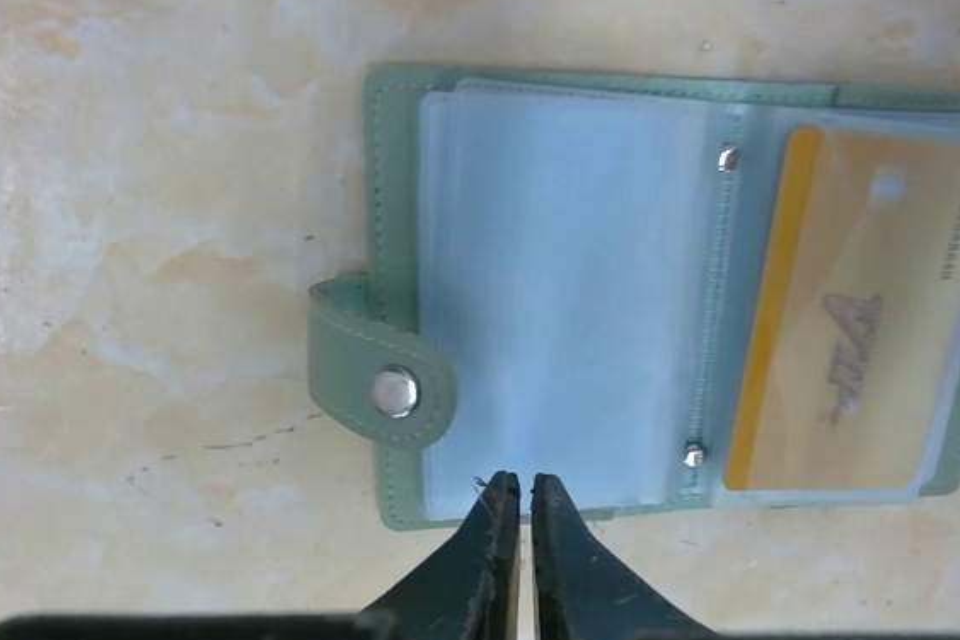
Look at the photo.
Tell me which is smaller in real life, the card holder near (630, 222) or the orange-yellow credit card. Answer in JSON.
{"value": "orange-yellow credit card"}

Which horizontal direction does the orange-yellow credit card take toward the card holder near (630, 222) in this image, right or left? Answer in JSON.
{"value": "left"}

